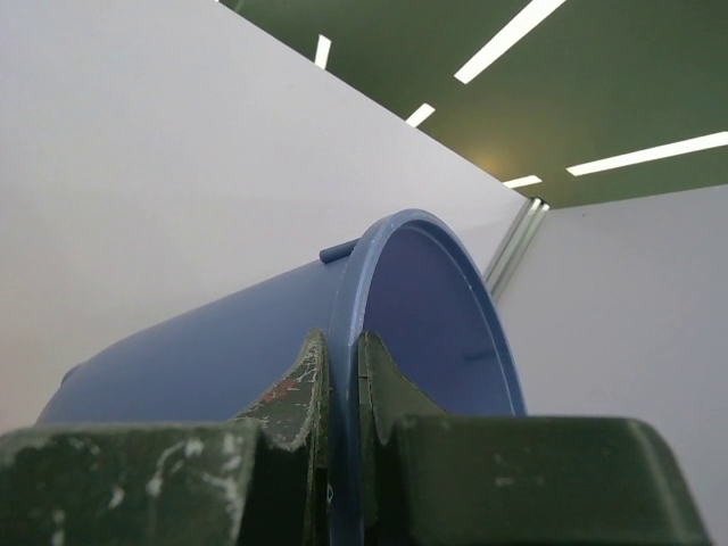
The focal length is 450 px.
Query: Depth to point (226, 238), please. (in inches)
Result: Roughly 28.7 in.
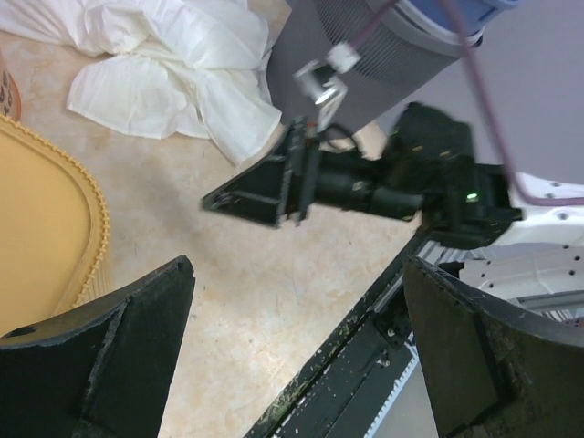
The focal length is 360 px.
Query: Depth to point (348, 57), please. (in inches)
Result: Roughly 12.3 in.
